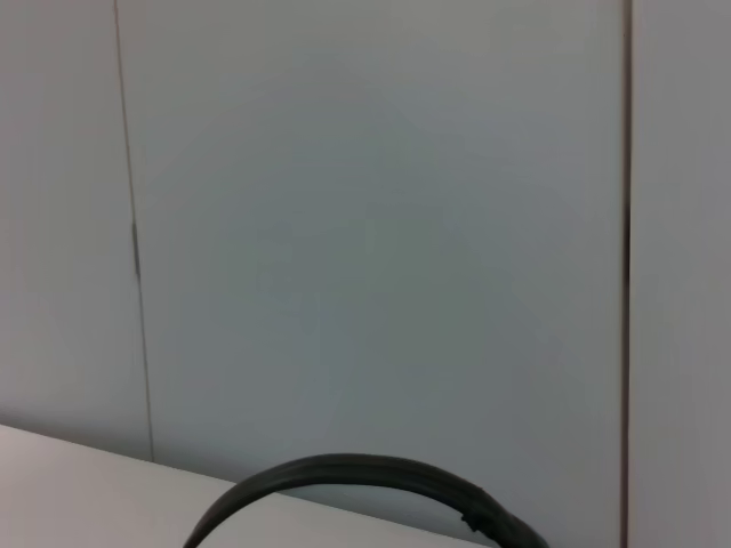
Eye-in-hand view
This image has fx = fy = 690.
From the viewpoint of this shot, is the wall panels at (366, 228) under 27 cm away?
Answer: no
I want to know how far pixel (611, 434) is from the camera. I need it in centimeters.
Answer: about 41.3 cm
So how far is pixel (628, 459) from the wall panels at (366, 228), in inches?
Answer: about 8.6 in
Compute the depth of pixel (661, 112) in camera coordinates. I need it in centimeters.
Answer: about 37.1 cm
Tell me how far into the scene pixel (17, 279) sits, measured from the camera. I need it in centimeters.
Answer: about 66.7 cm
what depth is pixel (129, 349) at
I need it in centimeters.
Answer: about 60.9 cm
